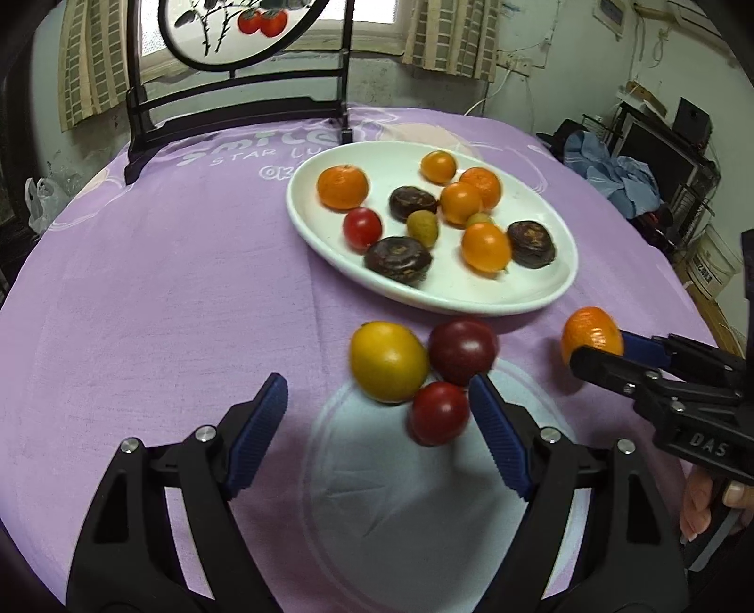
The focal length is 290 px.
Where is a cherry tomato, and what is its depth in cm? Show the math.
Pixel: (362, 224)
Endpoints: (346, 239), (378, 215)
Apparent size = √((378 − 346)² + (239 − 215)²) = 40 px
True size ≈ 2.8 cm
Distance = focal length × true size / apparent size = 290 × 2.8 / 40 = 20.3 cm
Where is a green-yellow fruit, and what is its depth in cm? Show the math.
Pixel: (422, 226)
Endpoints: (409, 215), (438, 236)
Apparent size = √((438 − 409)² + (236 − 215)²) = 36 px
True size ≈ 2.6 cm
Distance = focal length × true size / apparent size = 290 × 2.6 / 36 = 20.9 cm
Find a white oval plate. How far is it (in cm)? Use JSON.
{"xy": [451, 288], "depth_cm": 19.2}
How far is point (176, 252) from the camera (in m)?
0.192
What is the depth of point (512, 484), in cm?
6.6
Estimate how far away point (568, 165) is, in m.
0.839
